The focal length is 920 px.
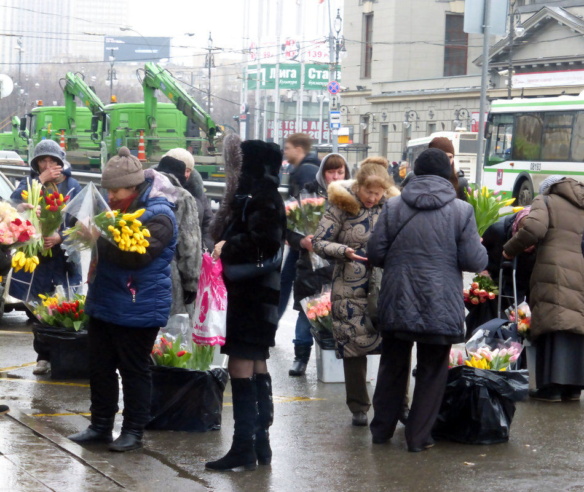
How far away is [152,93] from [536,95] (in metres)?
22.8

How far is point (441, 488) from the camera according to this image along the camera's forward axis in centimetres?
470

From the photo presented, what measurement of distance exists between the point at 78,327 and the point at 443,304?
3012mm

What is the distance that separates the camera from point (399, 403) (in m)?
5.45

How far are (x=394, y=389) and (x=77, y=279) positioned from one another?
3541mm

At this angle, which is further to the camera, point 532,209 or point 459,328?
point 532,209

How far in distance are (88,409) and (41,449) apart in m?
1.33

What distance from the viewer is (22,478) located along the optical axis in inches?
168

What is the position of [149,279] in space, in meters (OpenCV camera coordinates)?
(-0.81, 0.19, 5.18)

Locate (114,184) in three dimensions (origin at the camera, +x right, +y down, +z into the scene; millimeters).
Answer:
(-1003, -346, 5180)

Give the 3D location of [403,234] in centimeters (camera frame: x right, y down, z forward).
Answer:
(64, -6, 522)

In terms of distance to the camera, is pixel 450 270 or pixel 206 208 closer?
pixel 450 270

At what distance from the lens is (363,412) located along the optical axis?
5.96 m

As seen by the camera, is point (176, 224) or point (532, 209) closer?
point (176, 224)

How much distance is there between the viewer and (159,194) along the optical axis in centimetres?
531

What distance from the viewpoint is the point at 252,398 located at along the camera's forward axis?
495cm

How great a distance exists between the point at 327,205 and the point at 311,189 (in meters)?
0.43

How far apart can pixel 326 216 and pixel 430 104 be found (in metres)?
47.7

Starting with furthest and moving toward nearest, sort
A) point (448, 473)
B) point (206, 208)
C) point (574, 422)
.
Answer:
point (206, 208), point (574, 422), point (448, 473)

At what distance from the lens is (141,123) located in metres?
30.5

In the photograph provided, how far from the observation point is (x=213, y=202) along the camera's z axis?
20203 millimetres

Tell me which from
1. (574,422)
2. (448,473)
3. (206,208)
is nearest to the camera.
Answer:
(448,473)

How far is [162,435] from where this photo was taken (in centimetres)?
562
